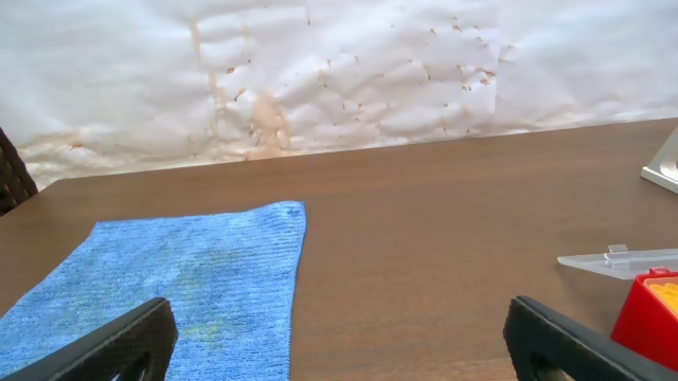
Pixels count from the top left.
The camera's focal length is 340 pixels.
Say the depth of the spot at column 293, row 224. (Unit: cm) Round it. 42
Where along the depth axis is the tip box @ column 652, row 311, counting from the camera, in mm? 213
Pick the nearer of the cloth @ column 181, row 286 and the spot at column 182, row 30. cloth @ column 181, row 286
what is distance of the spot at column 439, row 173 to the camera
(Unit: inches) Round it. 20
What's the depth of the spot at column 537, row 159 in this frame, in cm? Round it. 51
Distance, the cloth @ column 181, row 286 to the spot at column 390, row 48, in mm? 449
